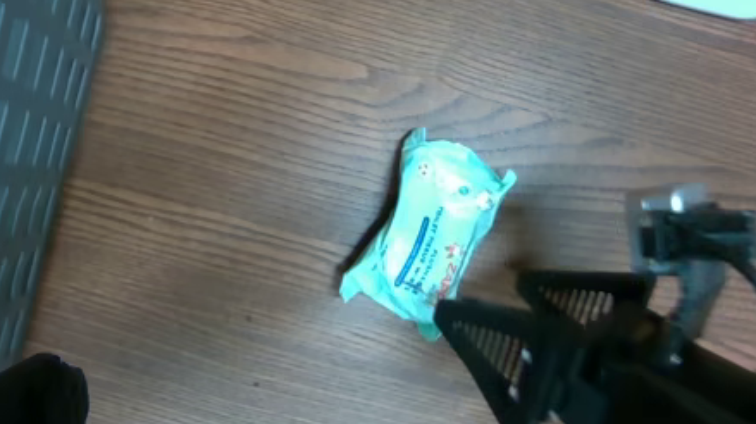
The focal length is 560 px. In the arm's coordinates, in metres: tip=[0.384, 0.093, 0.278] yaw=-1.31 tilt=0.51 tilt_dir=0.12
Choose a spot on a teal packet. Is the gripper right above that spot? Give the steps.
Teal packet: pixel (405, 273)
Spot straight below the gripper: (307, 261)
Gap right in the image ≈ 0.061 m
Gap up in the image ≈ -0.005 m
Image right, in the arm's axes = (cos(yaw), sin(yaw)) = (cos(-1.31), sin(-1.31)) = (0.258, -0.966)
Image up, in the arm's axes = (-sin(yaw), cos(yaw)) = (0.966, 0.258)
Move = gap right * image right + gap up * image up = 0.061 * (0.258, -0.966) + (-0.005) * (0.966, 0.258) = (0.011, -0.060) m
New position = tip + move = (0.384, 0.093) + (0.011, -0.060) = (0.395, 0.033) m
Length of the move = sqrt(0.011^2 + (-0.060)^2) = 0.061 m
Lined up (within 0.02 m)? 0.061 >= 0.02, so no
